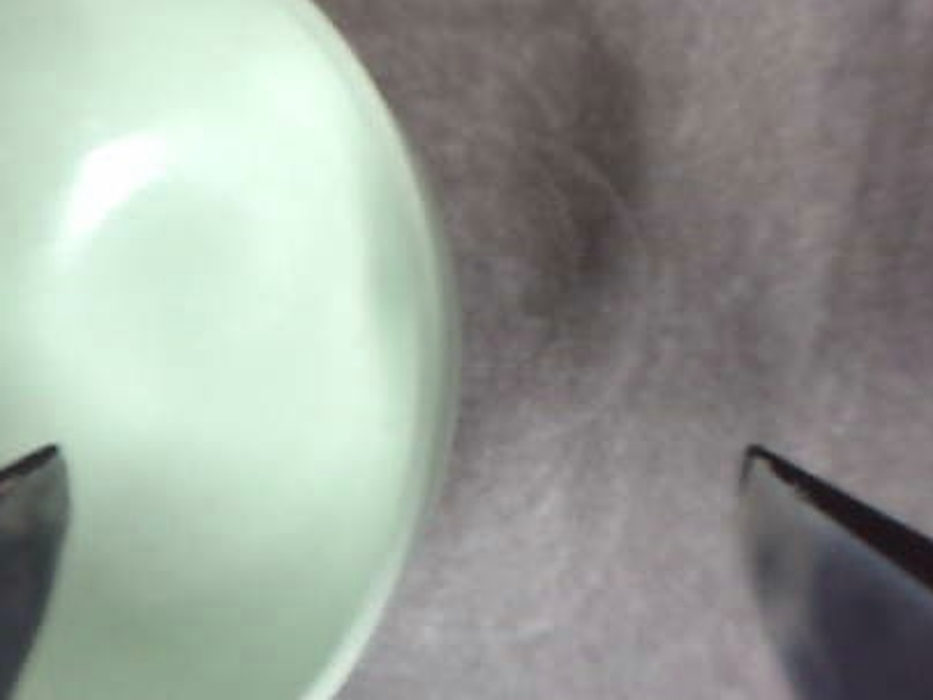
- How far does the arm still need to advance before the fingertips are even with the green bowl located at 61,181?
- about 0.080 m
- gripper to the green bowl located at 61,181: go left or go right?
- left
